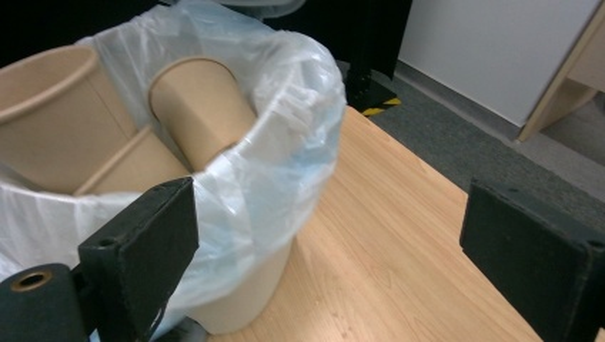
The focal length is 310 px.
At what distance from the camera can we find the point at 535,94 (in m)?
1.25

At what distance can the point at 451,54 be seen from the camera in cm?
148.0

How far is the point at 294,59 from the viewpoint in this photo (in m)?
0.22

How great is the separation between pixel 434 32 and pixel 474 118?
18.40 inches

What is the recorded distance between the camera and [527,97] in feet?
4.20

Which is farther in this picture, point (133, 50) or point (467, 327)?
point (467, 327)

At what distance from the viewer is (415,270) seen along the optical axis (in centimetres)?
36.4

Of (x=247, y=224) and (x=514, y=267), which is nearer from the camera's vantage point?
(x=514, y=267)

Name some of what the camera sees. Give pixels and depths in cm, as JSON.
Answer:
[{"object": "cup", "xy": [199, 100], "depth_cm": 20.8}, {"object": "bag", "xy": [286, 143], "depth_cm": 20.2}]

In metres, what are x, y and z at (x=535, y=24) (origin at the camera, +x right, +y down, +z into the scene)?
(0.873, -0.547, 1.142)

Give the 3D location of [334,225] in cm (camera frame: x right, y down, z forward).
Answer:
(4.4, 7.2, 40.9)

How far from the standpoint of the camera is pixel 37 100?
126 millimetres

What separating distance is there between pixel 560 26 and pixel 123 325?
1502 millimetres

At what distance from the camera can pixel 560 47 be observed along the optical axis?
1.11 meters

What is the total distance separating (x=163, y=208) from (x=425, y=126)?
1567 millimetres

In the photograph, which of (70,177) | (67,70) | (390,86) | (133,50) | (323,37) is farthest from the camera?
(390,86)

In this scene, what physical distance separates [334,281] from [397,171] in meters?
0.20

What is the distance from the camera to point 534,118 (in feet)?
4.26
